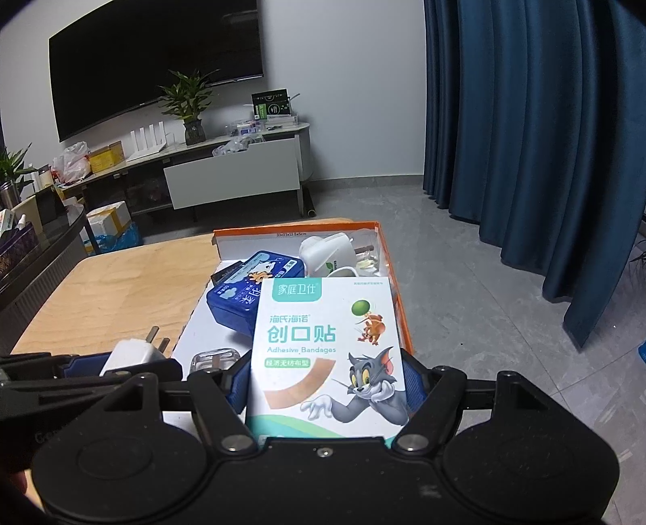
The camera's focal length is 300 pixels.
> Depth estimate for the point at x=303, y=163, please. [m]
approximately 1.327 meters
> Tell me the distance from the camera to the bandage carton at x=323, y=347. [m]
approximately 0.125 meters
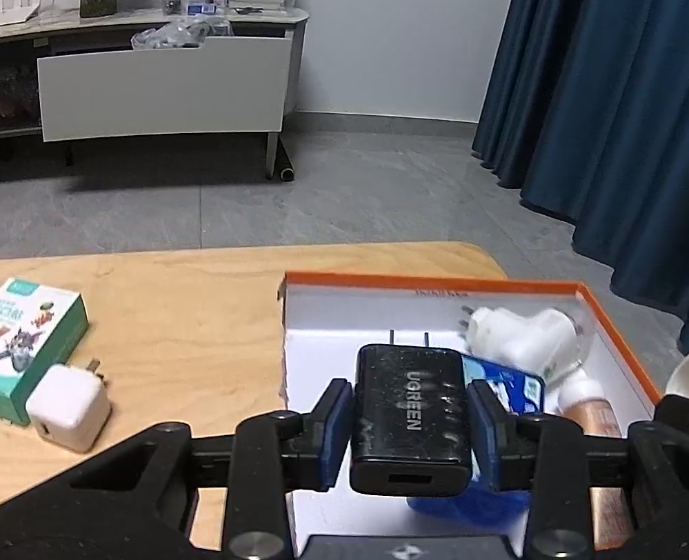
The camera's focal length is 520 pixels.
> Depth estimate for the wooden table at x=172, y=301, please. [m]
approximately 0.381 meters
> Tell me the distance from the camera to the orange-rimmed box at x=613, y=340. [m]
approximately 0.330 meters
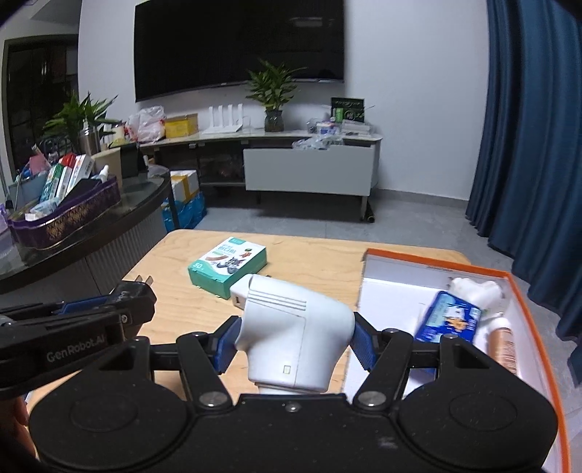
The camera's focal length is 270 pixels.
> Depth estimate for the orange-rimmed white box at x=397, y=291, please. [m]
approximately 0.358 meters
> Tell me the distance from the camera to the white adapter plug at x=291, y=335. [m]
approximately 0.107 meters
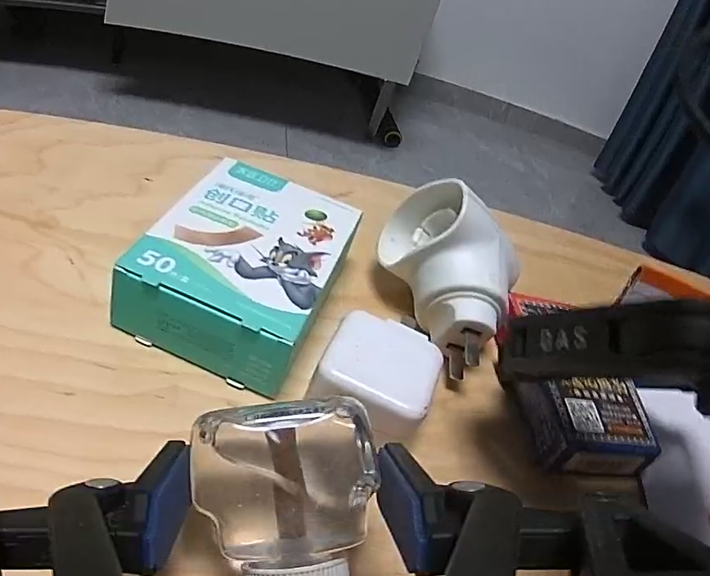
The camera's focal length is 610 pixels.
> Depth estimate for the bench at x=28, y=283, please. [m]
approximately 0.220 meters
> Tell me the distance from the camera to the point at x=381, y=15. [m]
approximately 1.065 meters
